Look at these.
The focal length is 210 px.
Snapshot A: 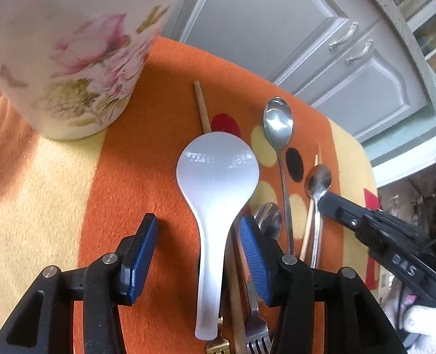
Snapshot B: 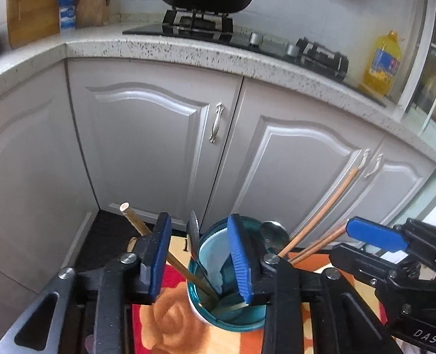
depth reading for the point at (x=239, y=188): 65 cm
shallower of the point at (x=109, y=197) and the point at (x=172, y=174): The point at (x=172, y=174)
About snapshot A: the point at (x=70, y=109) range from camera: 8 cm
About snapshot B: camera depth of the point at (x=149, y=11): 70 cm
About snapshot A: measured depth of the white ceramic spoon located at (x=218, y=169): 14 cm
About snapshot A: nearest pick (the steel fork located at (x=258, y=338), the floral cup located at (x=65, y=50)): The floral cup
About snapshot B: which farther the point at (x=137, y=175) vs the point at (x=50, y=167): The point at (x=137, y=175)
